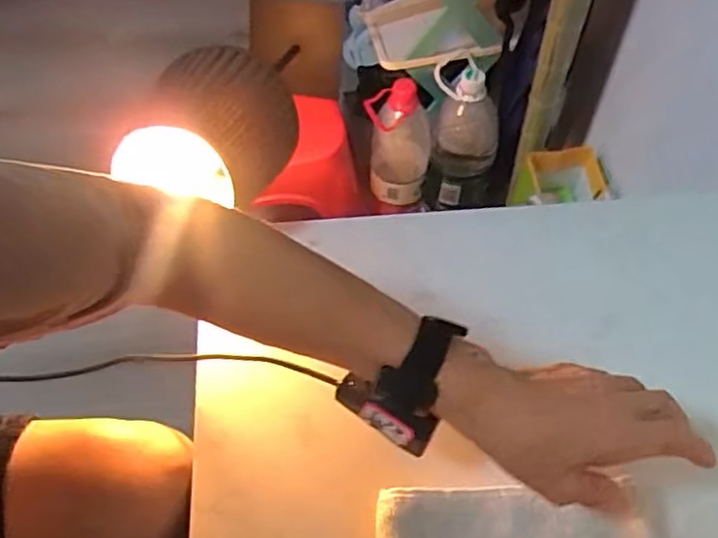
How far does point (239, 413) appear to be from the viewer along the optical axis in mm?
493

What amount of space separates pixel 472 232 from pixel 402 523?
25.7 centimetres

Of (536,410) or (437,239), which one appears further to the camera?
(437,239)

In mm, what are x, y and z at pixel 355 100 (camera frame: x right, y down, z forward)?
(-5, -270, 1061)

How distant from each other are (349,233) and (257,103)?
15.1 centimetres

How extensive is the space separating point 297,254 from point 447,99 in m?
0.564

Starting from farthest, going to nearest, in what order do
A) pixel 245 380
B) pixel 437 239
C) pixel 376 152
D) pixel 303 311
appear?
pixel 376 152 > pixel 437 239 > pixel 245 380 > pixel 303 311

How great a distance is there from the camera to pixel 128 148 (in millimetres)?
506

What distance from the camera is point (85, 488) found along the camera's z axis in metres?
0.437

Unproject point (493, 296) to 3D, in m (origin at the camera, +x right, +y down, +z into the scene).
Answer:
(0.114, 0.023, 0.561)

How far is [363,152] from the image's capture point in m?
1.002

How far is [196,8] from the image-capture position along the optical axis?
4.382ft

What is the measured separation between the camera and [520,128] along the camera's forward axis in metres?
0.912

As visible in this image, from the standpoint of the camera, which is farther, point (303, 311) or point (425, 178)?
point (425, 178)

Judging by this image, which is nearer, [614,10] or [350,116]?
[614,10]

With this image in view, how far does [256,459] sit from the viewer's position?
47.7cm

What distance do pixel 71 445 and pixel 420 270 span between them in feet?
0.987

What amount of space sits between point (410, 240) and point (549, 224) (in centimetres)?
12.1

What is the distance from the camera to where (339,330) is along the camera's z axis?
1.233 ft

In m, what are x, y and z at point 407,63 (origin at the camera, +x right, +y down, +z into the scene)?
(0.064, -0.270, 0.869)

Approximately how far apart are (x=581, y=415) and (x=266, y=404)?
0.229 m

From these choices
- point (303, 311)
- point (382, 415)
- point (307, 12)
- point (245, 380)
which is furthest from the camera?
point (307, 12)

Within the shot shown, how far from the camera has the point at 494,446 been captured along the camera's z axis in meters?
0.395
